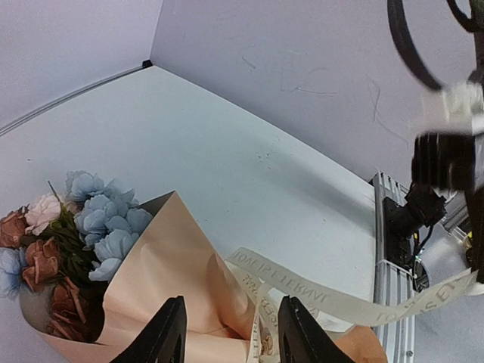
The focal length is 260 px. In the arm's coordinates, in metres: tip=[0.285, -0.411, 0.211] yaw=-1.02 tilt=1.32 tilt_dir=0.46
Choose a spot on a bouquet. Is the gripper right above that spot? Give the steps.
Bouquet: pixel (66, 242)
Spot straight below the gripper: (187, 351)
Gap right in the image: about -0.135 m
Gap up in the image: about 0.086 m
Image right, in the arm's axes = (cos(yaw), sin(yaw)) = (cos(-1.02), sin(-1.02)) = (0.523, -0.852)
Image up, in the arm's axes = (-sin(yaw), cos(yaw)) = (0.852, 0.523)
Move = gap right * image right + gap up * image up = -0.135 * (0.523, -0.852) + 0.086 * (0.852, 0.523) = (0.003, 0.160) m
Target = tip + move = (0.285, -0.411) + (0.003, 0.160) = (0.288, -0.251) m
Length of the move = sqrt(0.003^2 + 0.160^2) = 0.160 m
Lined up (within 0.02 m)? 0.160 >= 0.02, so no
